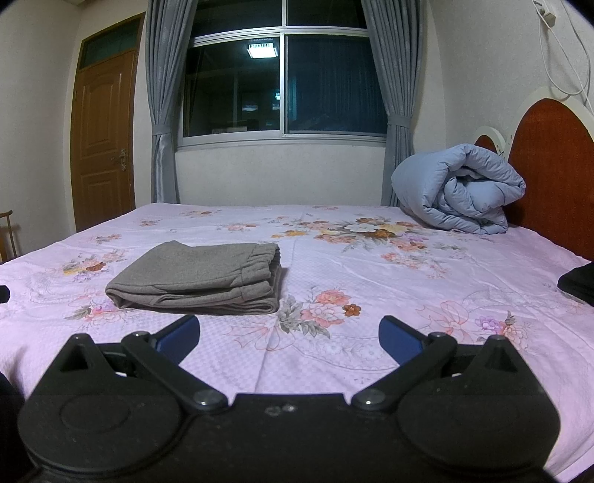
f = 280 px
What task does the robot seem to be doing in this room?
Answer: Folding clothes on a bed
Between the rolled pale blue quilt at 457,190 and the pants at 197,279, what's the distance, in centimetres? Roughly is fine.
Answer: 90 cm
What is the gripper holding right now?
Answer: Nothing, it is empty
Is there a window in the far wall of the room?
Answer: Yes, there is a window in the far wall.
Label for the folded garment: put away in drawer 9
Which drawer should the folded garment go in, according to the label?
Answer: Drawer 9
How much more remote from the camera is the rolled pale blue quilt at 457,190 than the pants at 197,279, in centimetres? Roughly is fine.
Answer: 44 cm
